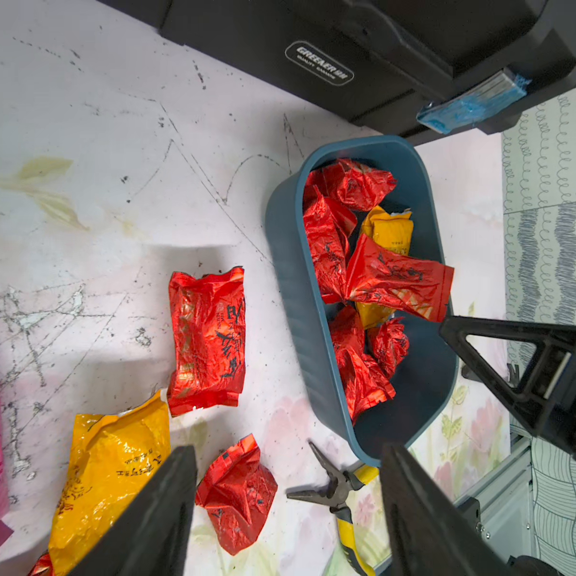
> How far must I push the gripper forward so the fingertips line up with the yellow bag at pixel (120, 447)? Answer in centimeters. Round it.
6 centimeters
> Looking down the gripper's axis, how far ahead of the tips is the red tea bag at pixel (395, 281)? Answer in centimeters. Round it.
18 centimeters
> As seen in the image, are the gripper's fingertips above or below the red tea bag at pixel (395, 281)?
Below
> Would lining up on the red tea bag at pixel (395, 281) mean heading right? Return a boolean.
True
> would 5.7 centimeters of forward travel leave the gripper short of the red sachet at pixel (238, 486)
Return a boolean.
True
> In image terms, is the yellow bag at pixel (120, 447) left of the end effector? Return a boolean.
True
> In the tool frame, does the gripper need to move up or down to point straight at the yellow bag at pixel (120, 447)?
Down
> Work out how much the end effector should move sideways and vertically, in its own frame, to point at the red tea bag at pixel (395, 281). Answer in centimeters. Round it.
Right by 9 centimeters, down by 3 centimeters
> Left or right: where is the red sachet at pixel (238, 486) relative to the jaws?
Left
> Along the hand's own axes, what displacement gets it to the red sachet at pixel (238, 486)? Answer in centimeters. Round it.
Left by 3 centimeters, down by 13 centimeters, forward by 7 centimeters
